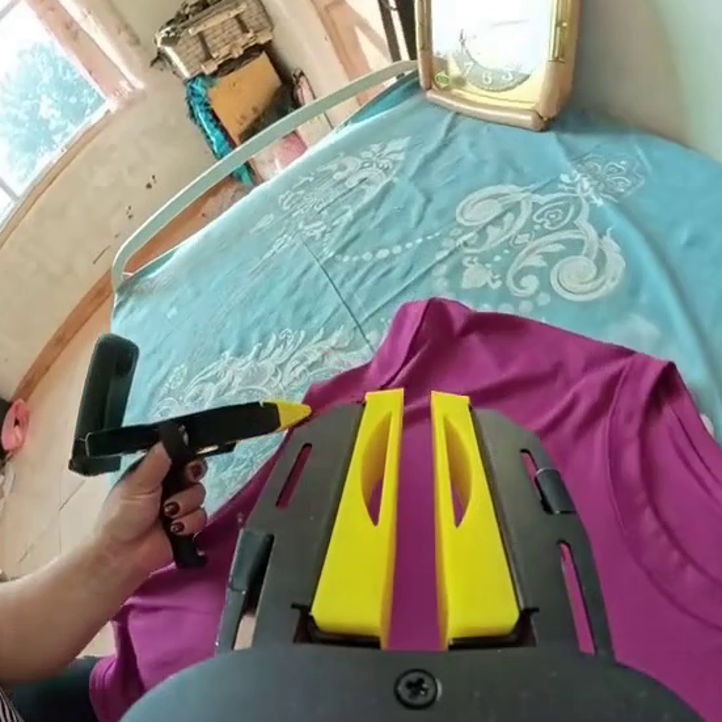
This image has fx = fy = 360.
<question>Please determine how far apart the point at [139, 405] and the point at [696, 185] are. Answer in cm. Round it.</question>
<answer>82 cm</answer>
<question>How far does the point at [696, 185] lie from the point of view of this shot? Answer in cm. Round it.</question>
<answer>30 cm</answer>
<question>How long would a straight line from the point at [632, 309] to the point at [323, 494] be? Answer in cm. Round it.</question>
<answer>32 cm</answer>
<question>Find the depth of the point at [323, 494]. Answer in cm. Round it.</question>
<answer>8 cm</answer>
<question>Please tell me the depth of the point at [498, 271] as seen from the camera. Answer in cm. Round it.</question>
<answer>36 cm</answer>
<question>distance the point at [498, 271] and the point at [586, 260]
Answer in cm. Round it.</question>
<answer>9 cm</answer>
